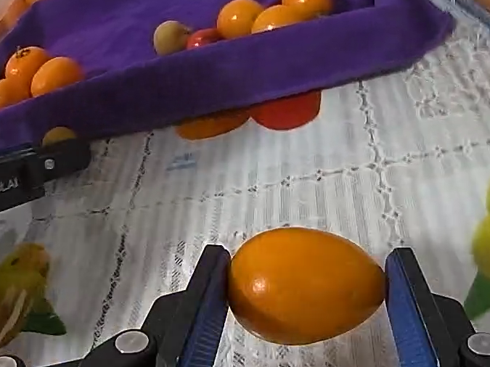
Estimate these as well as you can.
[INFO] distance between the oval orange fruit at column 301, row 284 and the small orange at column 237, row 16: 8 in
